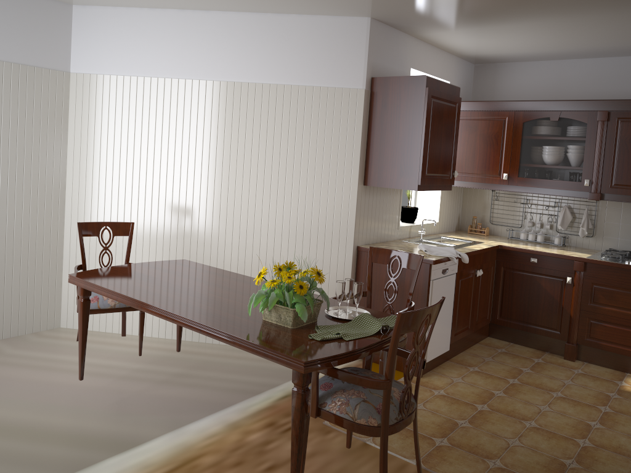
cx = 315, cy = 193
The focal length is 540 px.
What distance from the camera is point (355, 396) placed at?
199 cm

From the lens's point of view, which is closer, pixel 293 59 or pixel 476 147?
pixel 293 59

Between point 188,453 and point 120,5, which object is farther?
point 120,5

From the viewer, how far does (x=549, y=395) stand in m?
3.53

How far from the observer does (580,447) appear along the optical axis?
289 cm

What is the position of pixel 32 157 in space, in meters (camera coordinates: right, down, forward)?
(-2.04, -0.26, 3.93)

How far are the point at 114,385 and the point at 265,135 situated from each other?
1.91 meters

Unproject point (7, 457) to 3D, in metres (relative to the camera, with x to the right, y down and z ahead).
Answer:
(-1.39, 1.19, 2.46)

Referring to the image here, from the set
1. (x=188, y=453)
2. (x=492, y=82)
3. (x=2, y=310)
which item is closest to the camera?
(x=188, y=453)

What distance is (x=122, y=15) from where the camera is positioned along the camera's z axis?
4.03 metres

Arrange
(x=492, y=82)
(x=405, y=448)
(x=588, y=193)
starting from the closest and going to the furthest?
(x=405, y=448), (x=588, y=193), (x=492, y=82)

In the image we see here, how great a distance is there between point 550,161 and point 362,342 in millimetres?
3078

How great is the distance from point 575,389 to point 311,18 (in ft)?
10.3

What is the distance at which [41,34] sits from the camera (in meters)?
3.90

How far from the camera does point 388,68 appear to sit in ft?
13.4

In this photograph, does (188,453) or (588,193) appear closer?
(188,453)

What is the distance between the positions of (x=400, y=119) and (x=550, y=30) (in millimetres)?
1255

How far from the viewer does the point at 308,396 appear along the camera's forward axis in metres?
1.91

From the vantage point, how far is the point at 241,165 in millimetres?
3982

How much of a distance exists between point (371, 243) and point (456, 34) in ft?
5.64

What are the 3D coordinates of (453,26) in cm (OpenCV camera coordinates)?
(100, -120, 394)

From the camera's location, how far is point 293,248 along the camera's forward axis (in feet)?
13.0

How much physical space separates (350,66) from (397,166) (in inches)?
30.9
